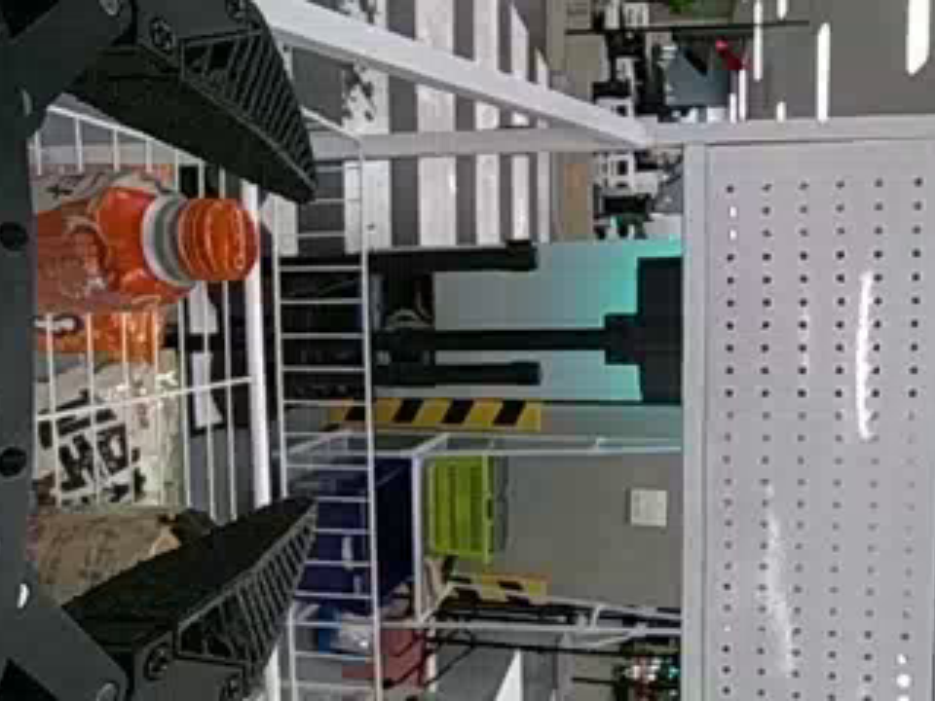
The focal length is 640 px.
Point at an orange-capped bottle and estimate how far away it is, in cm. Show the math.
Location: (135, 240)
Edges: (143, 173), (150, 304)
Span in the image = sqrt((150 - 143)^2 + (304 - 173)^2) = 131 px
Physical span: about 5.6 cm
Distance from the camera = focal length * physical span / span in the image = 640 * 5.6 / 131 = 27.4 cm
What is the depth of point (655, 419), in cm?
210.4
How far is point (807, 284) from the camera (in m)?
0.43
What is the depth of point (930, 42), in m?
3.36
